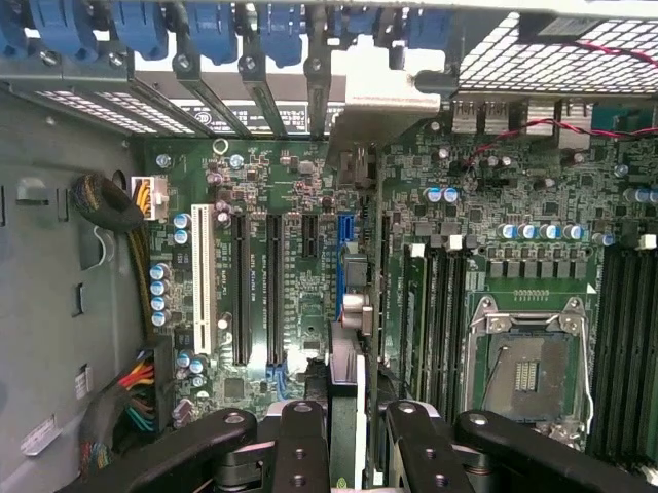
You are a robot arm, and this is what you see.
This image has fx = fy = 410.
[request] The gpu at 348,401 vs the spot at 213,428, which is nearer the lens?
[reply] Going with the spot at 213,428.
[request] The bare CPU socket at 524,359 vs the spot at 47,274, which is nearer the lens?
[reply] Going with the spot at 47,274.
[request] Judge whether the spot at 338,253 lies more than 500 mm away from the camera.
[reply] No
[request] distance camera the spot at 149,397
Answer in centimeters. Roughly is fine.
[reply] Around 22 cm.
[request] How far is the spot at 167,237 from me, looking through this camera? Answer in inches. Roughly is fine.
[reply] The spot at 167,237 sits about 9 in away.
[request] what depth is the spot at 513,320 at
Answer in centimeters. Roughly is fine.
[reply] Somewhere near 24 cm.
